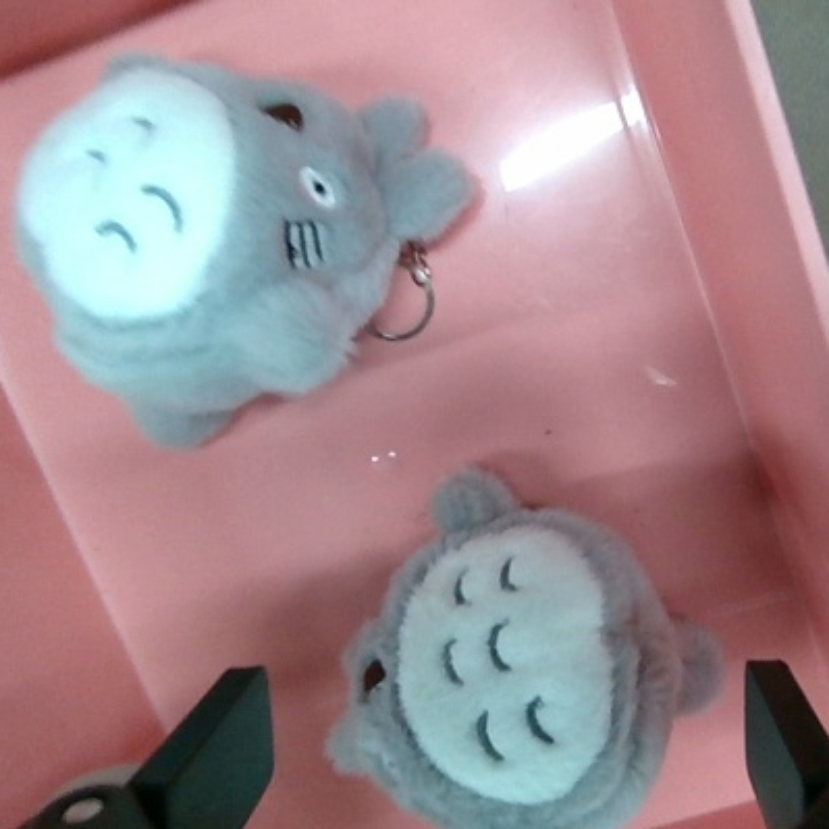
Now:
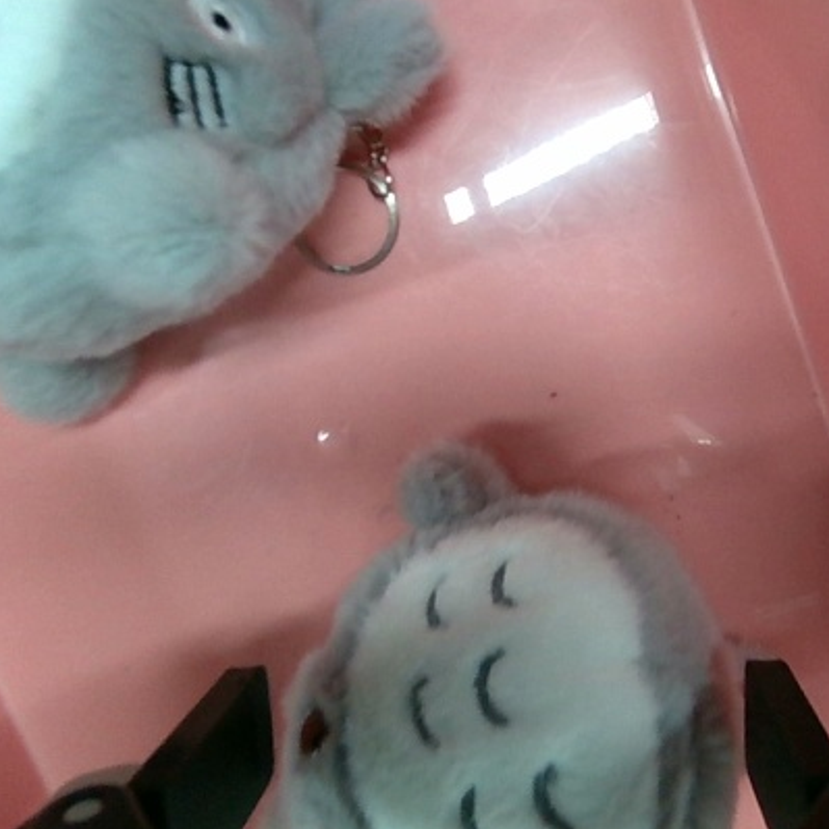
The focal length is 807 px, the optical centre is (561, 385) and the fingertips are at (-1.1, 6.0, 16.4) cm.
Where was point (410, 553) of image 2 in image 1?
[442, 551]
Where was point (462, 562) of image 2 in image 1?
[479, 558]
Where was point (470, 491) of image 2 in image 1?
[485, 506]
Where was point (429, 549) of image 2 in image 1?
[456, 549]
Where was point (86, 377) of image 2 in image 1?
[206, 417]
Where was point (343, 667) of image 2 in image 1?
[396, 631]
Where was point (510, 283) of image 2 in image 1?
[515, 349]
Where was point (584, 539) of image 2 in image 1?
[566, 543]
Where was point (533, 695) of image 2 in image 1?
[527, 651]
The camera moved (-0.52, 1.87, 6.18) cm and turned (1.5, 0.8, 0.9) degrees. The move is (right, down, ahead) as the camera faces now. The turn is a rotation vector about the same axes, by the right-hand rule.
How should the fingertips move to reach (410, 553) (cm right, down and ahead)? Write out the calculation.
Same point in image 1: (442, 551)
Lens distortion: small
With the camera's turn undone = (442, 551) rotated by (-1.5, -0.8, -0.9) degrees = (433, 575)
Parallax in x = 433 − 410 = 23 px
Pixels from centre = 433 − 561 = -128 px
Depth = (focal length × move right − pixels from centre × move ahead) ÷ parallax = (807 × (-0.52) − (-128) × 6.18) ÷ 23 = (-419.64 − (-791.04)) ÷ 23 = 371.4 ÷ 23 = 16.1 cm
Right of the camera = (x − centre x) × depth ÷ focal length = (410 − 561) × 16.1 ÷ 807 = -3.0 cm
Down from the camera = (y − centre y) × depth ÷ focal length = (553 − 385) × 16.1 ÷ 807 = 3.4 cm
From the fingertips = (right, down, depth) − fingertips = (-3.0, 3.4, 16.1) − (-1.1, 6.0, 16.4) = (-1.9, -2.6, -0.3) cm
Between the fingers? no
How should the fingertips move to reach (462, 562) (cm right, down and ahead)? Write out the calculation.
Same point in image 1: (479, 558)
Lens distortion: small
With the camera's turn undone = (479, 558) rotated by (-1.5, -0.8, -0.9) degrees = (470, 582)
Parallax in y = 582 − 562 = 20 px
Pixels from centre = 582 − 385 = 197 px
Depth = (focal length × move down − pixels from centre × move ahead) ÷ parallax = (807 × 1.87 − 197 × 6.18) ÷ 20 = (1509.09 − 1217.46) ÷ 20 = 291.63 ÷ 20 = 14.6 cm
Right of the camera = (x − centre x) × depth ÷ focal length = (462 − 561) × 14.6 ÷ 807 = -1.8 cm
Down from the camera = (y − centre y) × depth ÷ focal length = (562 − 385) × 14.6 ÷ 807 = 3.2 cm
From the fingertips = (right, down, depth) − fingertips = (-1.8, 3.2, 14.6) − (-1.1, 6.0, 16.4) = (-0.7, -2.8, -1.8) cm
Between the fingers? no
